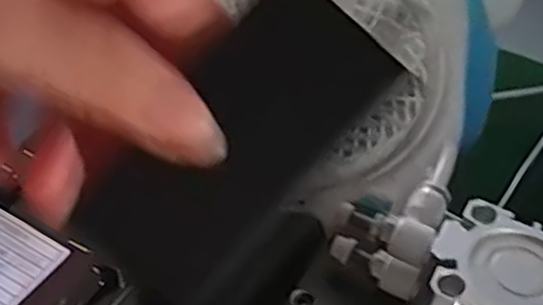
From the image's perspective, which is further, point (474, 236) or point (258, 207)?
point (474, 236)

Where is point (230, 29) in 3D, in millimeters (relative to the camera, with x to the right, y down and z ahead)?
(-10, -29, 164)

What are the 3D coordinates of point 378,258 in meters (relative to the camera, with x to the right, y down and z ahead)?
(0.038, 0.038, 0.251)

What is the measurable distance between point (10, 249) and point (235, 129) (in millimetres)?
155

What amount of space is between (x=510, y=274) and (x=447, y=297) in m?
0.03

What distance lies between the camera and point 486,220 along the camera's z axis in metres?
0.24

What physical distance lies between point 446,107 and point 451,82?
0.056 feet

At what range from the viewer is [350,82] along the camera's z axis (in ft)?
0.56

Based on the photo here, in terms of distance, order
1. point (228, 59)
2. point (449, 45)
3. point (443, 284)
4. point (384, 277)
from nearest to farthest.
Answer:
point (228, 59) < point (443, 284) < point (384, 277) < point (449, 45)

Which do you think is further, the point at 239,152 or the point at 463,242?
the point at 463,242

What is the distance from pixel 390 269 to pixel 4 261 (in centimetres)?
15.3

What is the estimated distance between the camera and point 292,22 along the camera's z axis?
0.543 ft

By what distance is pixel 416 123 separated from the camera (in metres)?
0.44

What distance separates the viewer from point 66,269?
0.905ft

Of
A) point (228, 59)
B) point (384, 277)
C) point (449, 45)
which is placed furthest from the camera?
point (449, 45)

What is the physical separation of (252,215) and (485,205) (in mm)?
101

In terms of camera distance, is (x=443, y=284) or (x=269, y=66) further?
(x=443, y=284)

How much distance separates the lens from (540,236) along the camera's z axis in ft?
0.76

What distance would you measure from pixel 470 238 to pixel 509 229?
1.4 centimetres

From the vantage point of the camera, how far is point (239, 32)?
0.16 m

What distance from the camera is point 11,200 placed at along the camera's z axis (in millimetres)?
323

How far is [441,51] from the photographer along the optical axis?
415 mm

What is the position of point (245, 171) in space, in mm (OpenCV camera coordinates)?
(-6, 5, 174)
